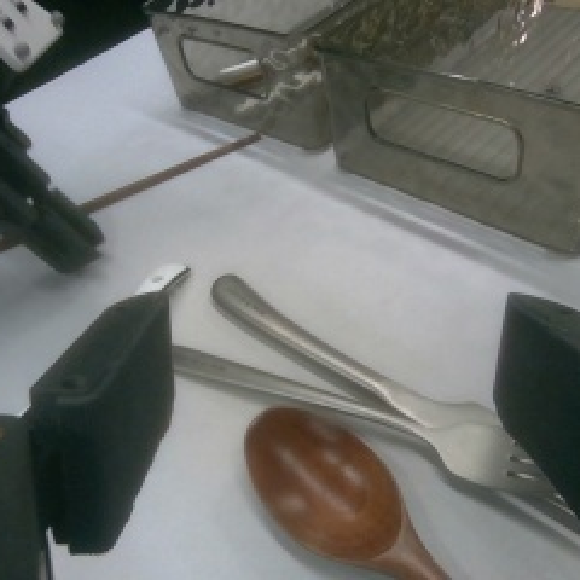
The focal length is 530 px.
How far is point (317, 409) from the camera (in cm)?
21.7
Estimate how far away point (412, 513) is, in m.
0.18
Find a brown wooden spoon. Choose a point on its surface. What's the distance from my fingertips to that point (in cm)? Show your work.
Where the fingertips would meet: at (328, 321), depth ≈ 11.2 cm
Brown wooden spoon: at (332, 491), depth ≈ 17.4 cm
Forward = object depth − fingertip depth = 17.4 − 11.2 = 6.2 cm
Right of the fingertips ≈ 0.6 cm
Down from the fingertips ≈ 6.0 cm
Distance = √(forward² + right² + down²) = √(6.2² + 0.6² + 6.0²) = 8.6 cm
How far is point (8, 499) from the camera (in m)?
0.05
